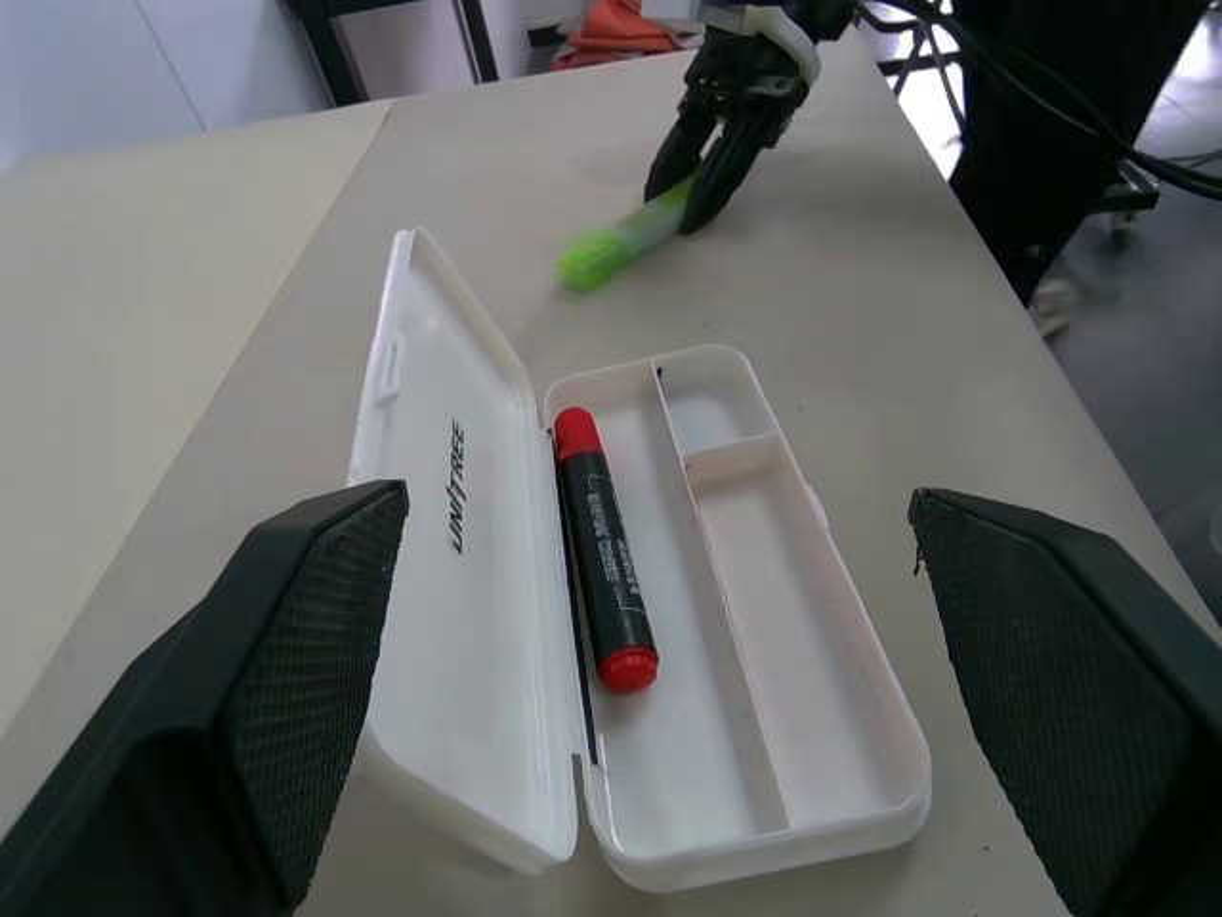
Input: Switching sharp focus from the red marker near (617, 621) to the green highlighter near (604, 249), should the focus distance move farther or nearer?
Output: Farther
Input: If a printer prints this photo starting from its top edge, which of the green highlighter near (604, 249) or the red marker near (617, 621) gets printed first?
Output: The green highlighter
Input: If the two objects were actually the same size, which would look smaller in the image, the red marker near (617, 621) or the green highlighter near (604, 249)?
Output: The green highlighter
